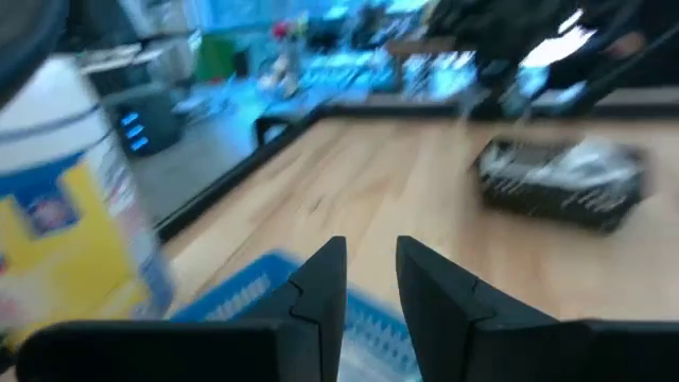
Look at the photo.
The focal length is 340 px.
The lateral correction needed for the blue tray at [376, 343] is to the right.
The along-axis distance from the fingertips to the blue tray works out to 78 mm.
